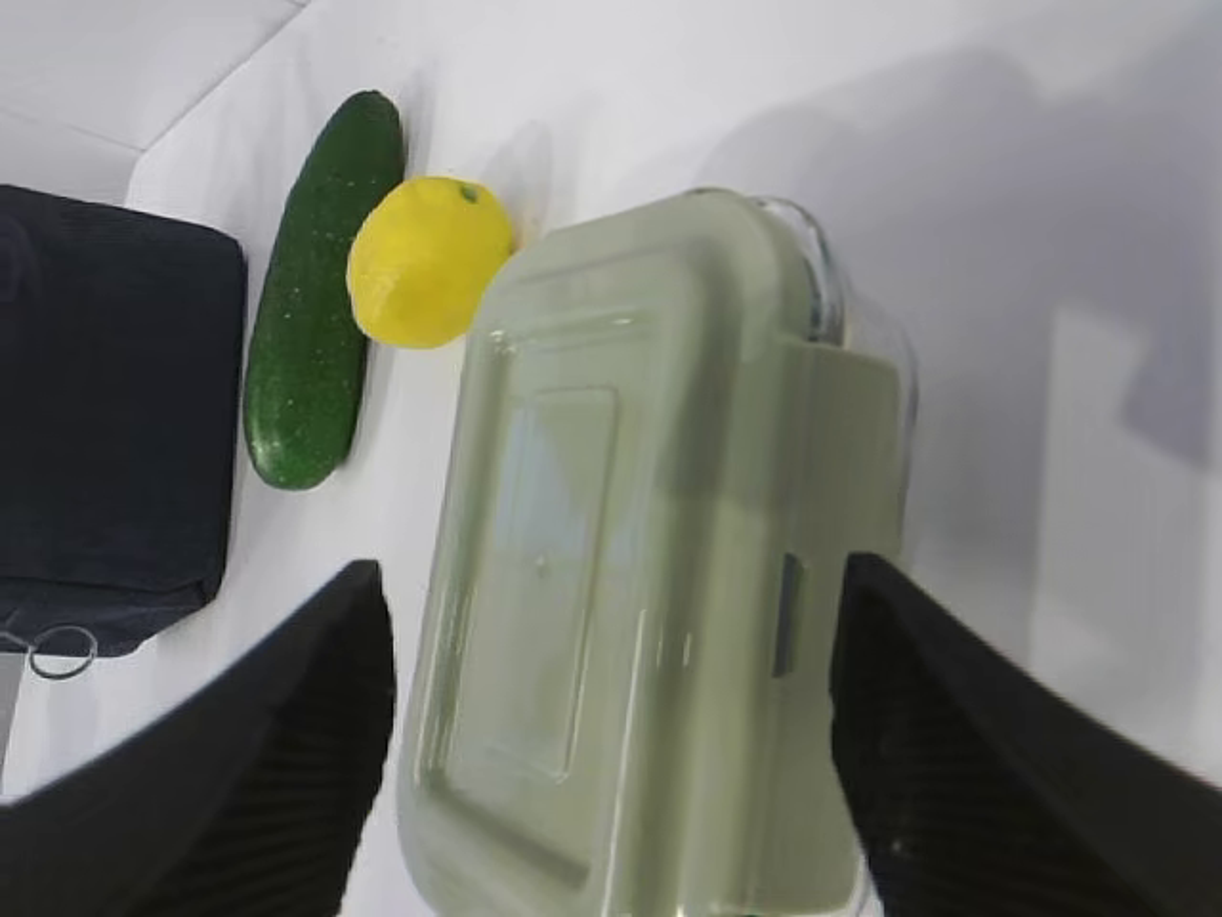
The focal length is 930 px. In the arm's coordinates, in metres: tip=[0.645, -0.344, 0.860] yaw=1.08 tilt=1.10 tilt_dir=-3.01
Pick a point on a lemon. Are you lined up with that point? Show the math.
Lemon: at (426, 258)
Going straight down, the gripper lands at: (727, 638)
Offset right in the picture ≈ -0.131 m
Offset up in the picture ≈ 0.135 m
Picture right, in the arm's axes = (cos(yaw), sin(yaw)) = (cos(1.08), sin(1.08)) = (0.471, 0.882)
Picture up, in the arm's axes = (-sin(yaw), cos(yaw)) = (-0.882, 0.471)
Move = offset right · picture right + offset up · picture up = -0.131 · (0.471, 0.882) + 0.135 · (-0.882, 0.471) = (-0.181, -0.052) m
New position = tip + move = (0.645, -0.344) + (-0.181, -0.052) = (0.464, -0.396) m
Length of the move = √((-0.181)² + (-0.052)²) = 0.188 m
Lined up (within 0.02 m)? 0.188 ≥ 0.02, so no
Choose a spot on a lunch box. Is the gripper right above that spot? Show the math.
Lunch box: at (648, 575)
Going straight down, the gripper lands at: (727, 638)
Offset right in the picture ≈ -0.012 m
Offset up in the picture ≈ 0.010 m
Picture right, in the arm's axes = (cos(yaw), sin(yaw)) = (cos(1.08), sin(1.08)) = (0.471, 0.882)
Picture up, in the arm's axes = (-sin(yaw), cos(yaw)) = (-0.882, 0.471)
Move = offset right · picture right + offset up · picture up = -0.012 · (0.471, 0.882) + 0.010 · (-0.882, 0.471) = (-0.014, -0.006) m
New position = tip + move = (0.645, -0.344) + (-0.014, -0.006) = (0.631, -0.350) m
Length of the move = √((-0.014)² + (-0.006)²) = 0.015 m
Lined up (within 0.02 m)? 0.015 < 0.02, so yes
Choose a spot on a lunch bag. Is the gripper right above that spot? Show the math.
Lunch bag: at (105, 413)
Going straight down, the gripper lands at: (727, 638)
Offset right in the picture ≈ -0.382 m
Offset up in the picture ≈ 0.157 m
Picture right, in the arm's axes = (cos(yaw), sin(yaw)) = (cos(1.08), sin(1.08)) = (0.471, 0.882)
Picture up, in the arm's axes = (-sin(yaw), cos(yaw)) = (-0.882, 0.471)
Move = offset right · picture right + offset up · picture up = -0.382 · (0.471, 0.882) + 0.157 · (-0.882, 0.471) = (-0.318, -0.263) m
New position = tip + move = (0.645, -0.344) + (-0.318, -0.263) = (0.327, -0.607) m
Length of the move = √((-0.318)² + (-0.263)²) = 0.413 m
Lined up (within 0.02 m)? 0.413 ≥ 0.02, so no
